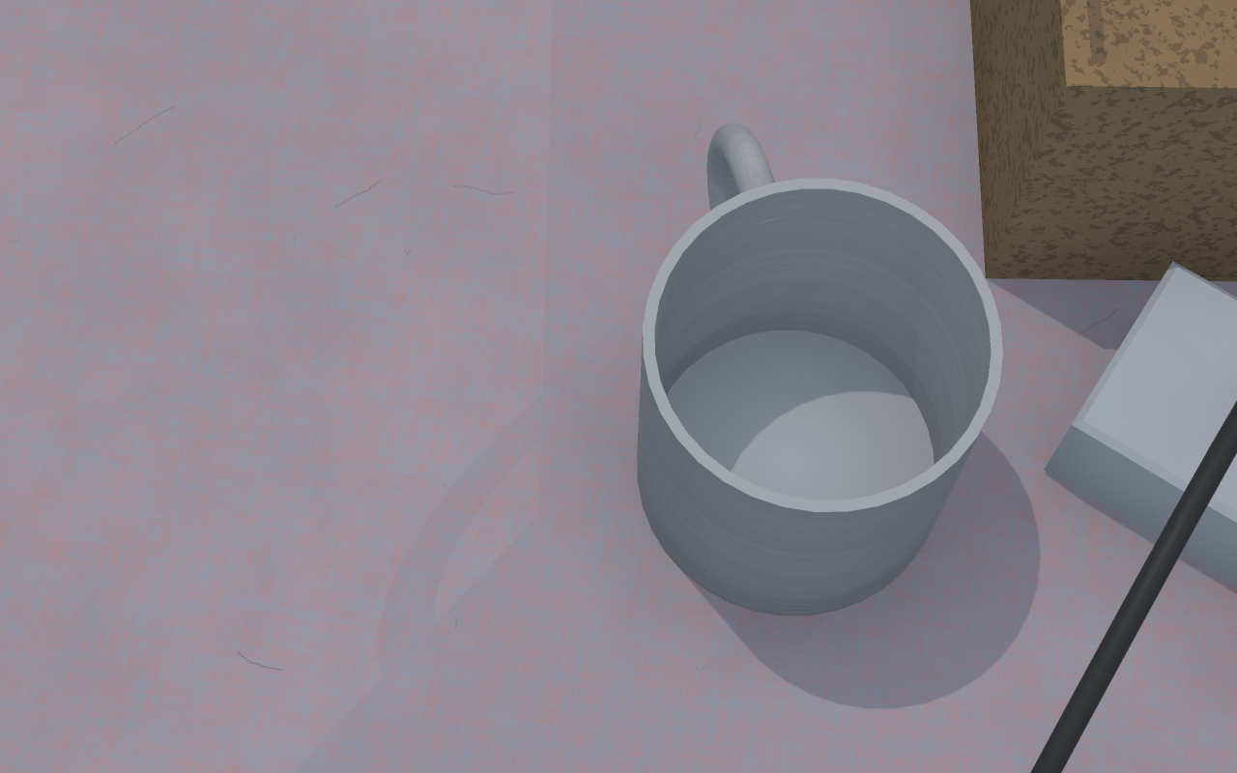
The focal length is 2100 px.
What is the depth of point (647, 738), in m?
0.589
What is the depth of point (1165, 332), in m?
0.587
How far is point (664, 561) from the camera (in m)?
0.607
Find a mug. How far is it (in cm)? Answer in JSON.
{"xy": [808, 385], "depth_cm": 62.2}
